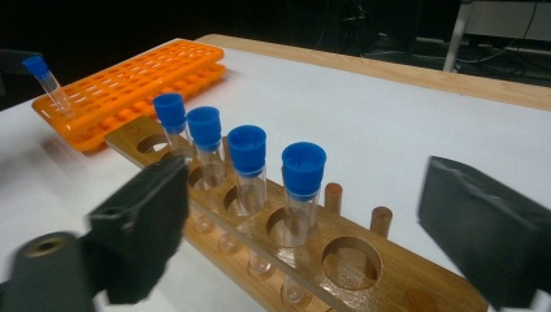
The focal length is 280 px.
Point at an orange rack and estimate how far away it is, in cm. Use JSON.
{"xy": [177, 68], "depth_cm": 39.8}
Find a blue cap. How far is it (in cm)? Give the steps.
Position in the image: (247, 135)
Edge pixels: (246, 125), (246, 176)
Span in the image = 176 - 125 = 51 px
Actual span ≈ 2.2 cm
Depth = focal length × actual span / span in the image = 280 × 2.2 / 51 = 12.1 cm
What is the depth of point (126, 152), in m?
0.19
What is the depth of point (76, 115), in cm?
32.4
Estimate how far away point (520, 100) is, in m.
0.35
